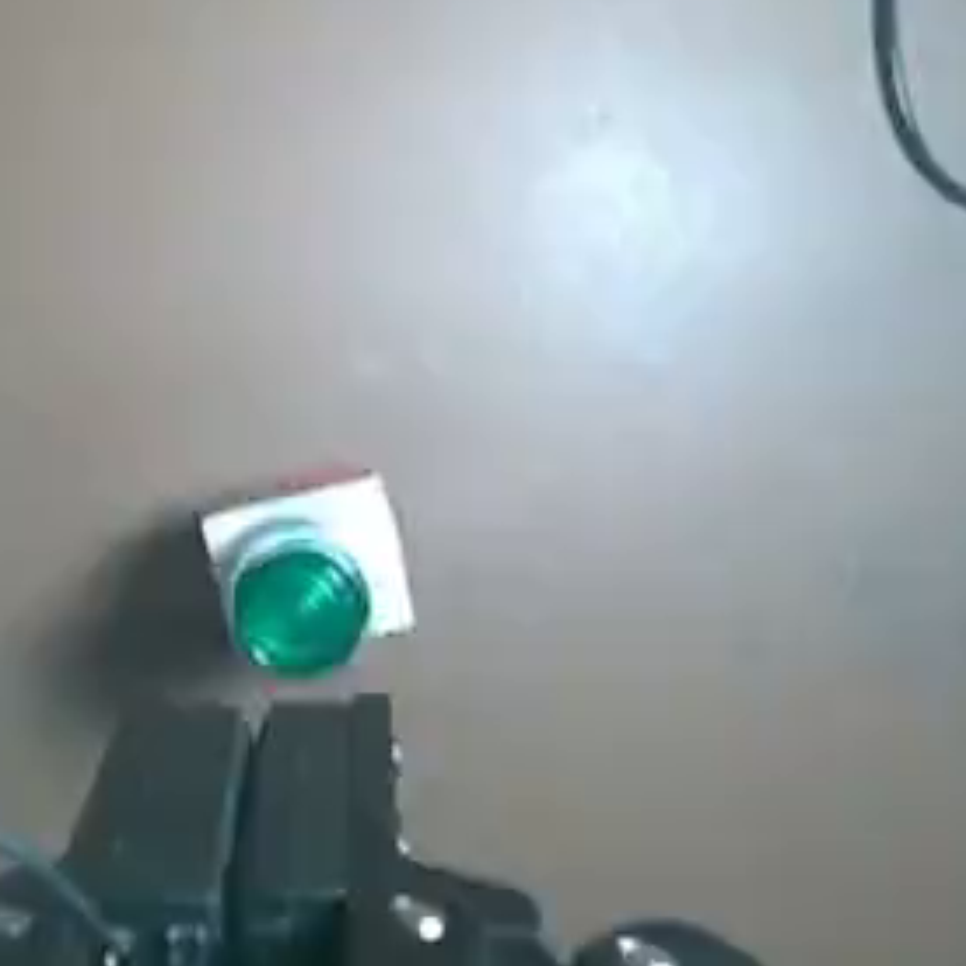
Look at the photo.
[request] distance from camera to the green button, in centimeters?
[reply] 23.7
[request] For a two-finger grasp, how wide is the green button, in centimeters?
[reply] 2.3
